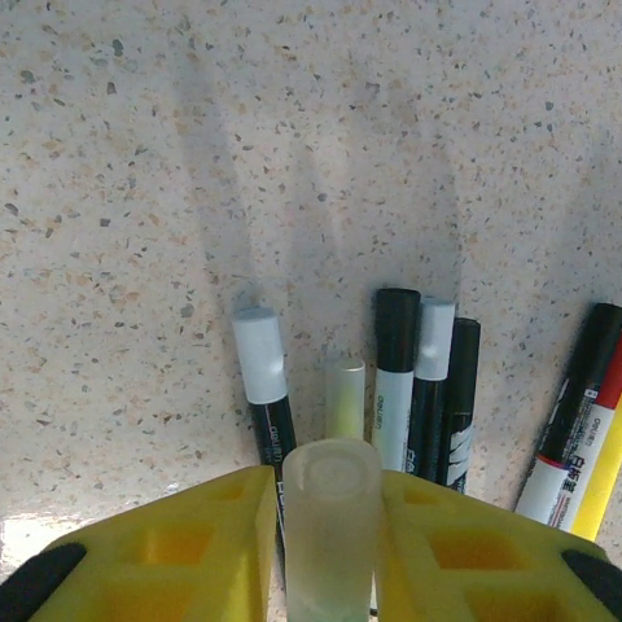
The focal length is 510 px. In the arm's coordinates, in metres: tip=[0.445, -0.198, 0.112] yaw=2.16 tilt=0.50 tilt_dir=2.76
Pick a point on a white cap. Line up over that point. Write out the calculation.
White cap: at (255, 324)
Spot straight below the gripper: (321, 495)
Offset right in the image: about 0.012 m, after correcting for the viewing angle (in raw pixels, the point is left of the landing spot)
Offset up in the image: about 0.014 m
Image right, in the arm's axes = (cos(yaw), sin(yaw)) = (cos(2.16), sin(2.16)) = (-0.556, 0.831)
Image up, in the arm's axes = (-sin(yaw), cos(yaw)) = (-0.831, -0.556)
Move = offset right * image right + offset up * image up = 0.012 * (-0.556, 0.831) + 0.014 * (-0.831, -0.556) = (-0.018, 0.002) m
Goal = tip + move = (0.445, -0.198) + (-0.018, 0.002) = (0.427, -0.196) m
Length of the move = sqrt((-0.018)^2 + 0.002^2) = 0.018 m
Lined up before moving (within 0.02 m)? 0.018 < 0.02, so yes
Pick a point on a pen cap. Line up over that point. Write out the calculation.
Pen cap: at (397, 305)
Spot straight below the gripper: (321, 495)
Offset right in the image: about 0.067 m
Offset up in the image: about 0.016 m
Image right, in the arm's axes = (cos(yaw), sin(yaw)) = (cos(2.16), sin(2.16)) = (-0.556, 0.831)
Image up, in the arm's axes = (-sin(yaw), cos(yaw)) = (-0.831, -0.556)
Move = offset right * image right + offset up * image up = 0.067 * (-0.556, 0.831) + 0.016 * (-0.831, -0.556) = (-0.051, 0.047) m
Goal = tip + move = (0.445, -0.198) + (-0.051, 0.047) = (0.394, -0.151) m
Length of the move = sqrt((-0.051)^2 + 0.047^2) = 0.069 m
Lined up before moving (within 0.02 m)? 0.069 >= 0.02, so no
